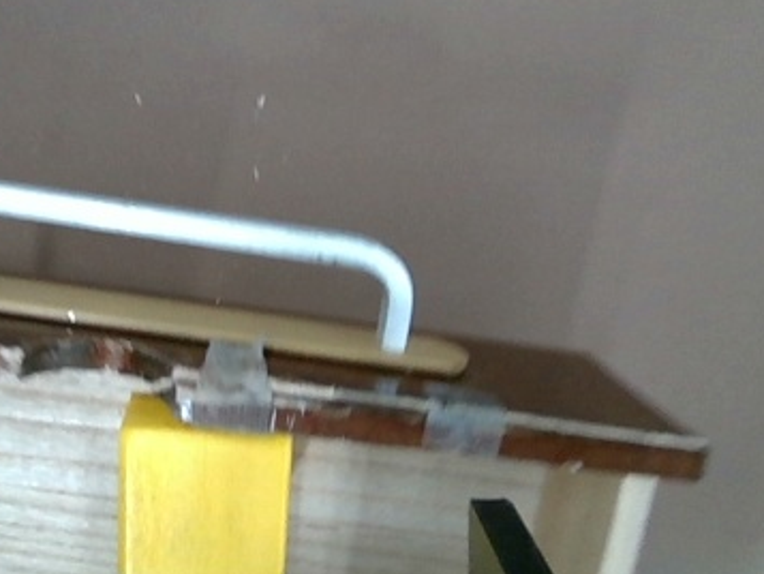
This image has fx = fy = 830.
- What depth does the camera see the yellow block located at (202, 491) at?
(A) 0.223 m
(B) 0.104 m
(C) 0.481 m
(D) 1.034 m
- A
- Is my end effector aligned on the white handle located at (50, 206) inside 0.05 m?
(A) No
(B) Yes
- A
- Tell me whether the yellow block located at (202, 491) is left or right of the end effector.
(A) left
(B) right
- A
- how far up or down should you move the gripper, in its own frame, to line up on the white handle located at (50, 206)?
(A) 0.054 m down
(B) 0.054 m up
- B
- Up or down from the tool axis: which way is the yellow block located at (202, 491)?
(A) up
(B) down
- B
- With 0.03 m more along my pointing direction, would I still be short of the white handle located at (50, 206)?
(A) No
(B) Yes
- B
